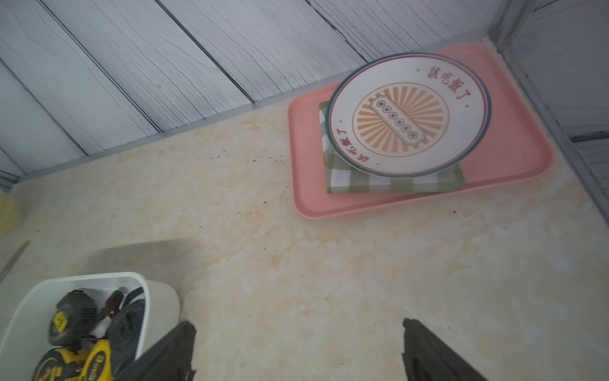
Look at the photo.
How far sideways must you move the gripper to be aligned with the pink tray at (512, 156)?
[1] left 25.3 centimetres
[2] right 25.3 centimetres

[2] right 25.3 centimetres

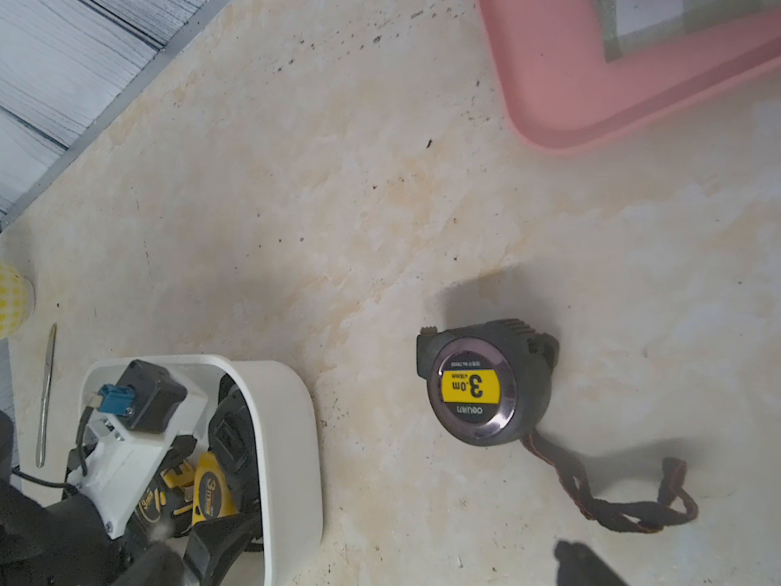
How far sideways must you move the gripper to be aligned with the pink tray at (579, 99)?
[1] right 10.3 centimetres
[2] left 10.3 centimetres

[1] right 10.3 centimetres

